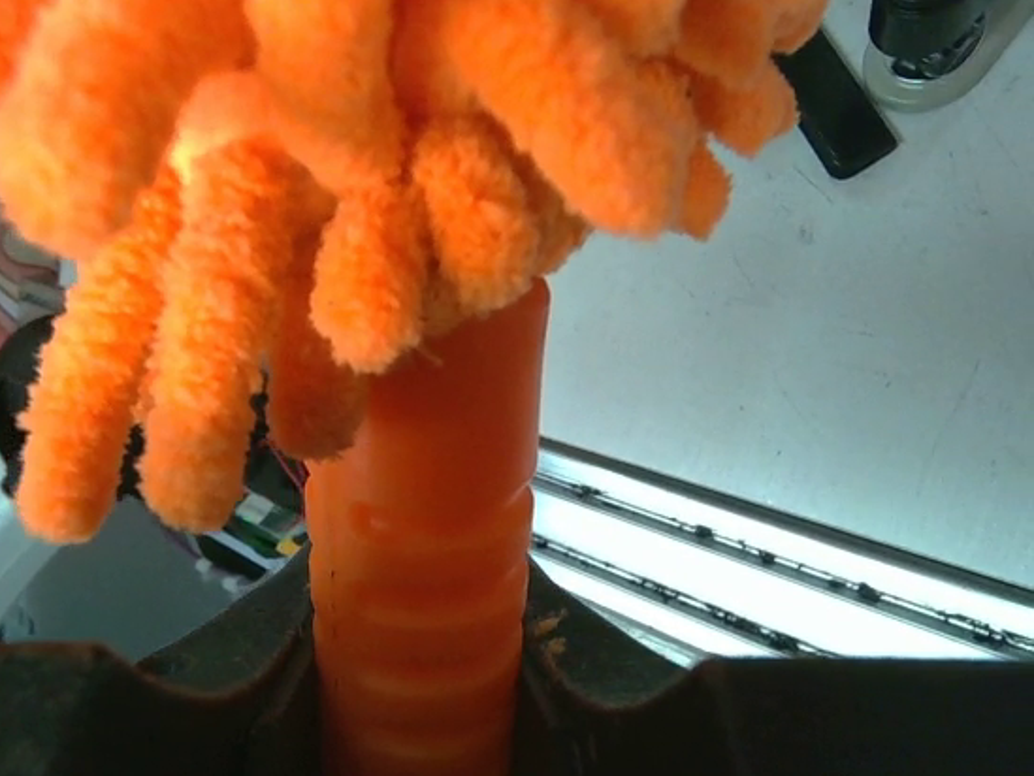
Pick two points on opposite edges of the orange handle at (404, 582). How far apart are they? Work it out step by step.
Real span ≈ 2.4 cm
Edges: (311, 575), (523, 593)
Span in pixels = √((523 - 311)² + (593 - 575)²) = 213 px
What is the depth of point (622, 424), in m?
0.322
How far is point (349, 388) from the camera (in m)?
0.065
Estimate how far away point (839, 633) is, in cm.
27.6
